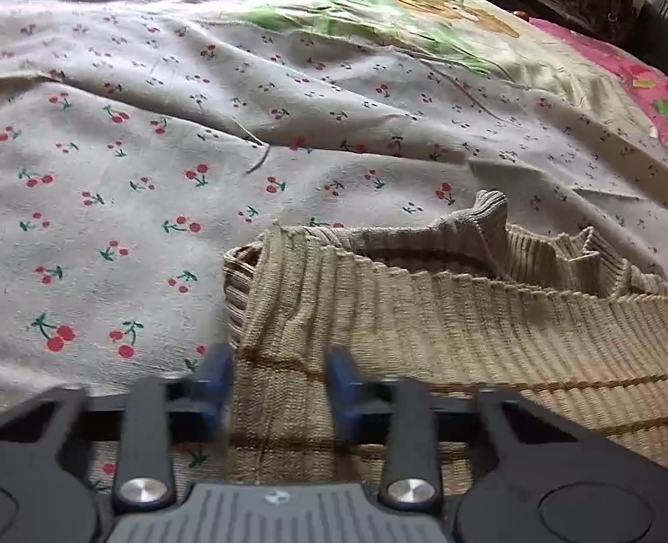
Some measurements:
the surface at (652, 217) / the surface at (538, 232) distance:
7.7 inches
closer to viewer the surface at (613, 357) vs the surface at (538, 232):
the surface at (613, 357)
Euclidean the surface at (299, 216)–the surface at (325, 340):
4.2 inches
the surface at (571, 208) to the surface at (613, 357) dist:
6.1 inches
farther item, the surface at (652, 217) vs the surface at (299, 216):
the surface at (652, 217)
the surface at (571, 208) vs the surface at (325, 340) farther:
the surface at (571, 208)
the surface at (117, 13) depth value:
12.9 inches
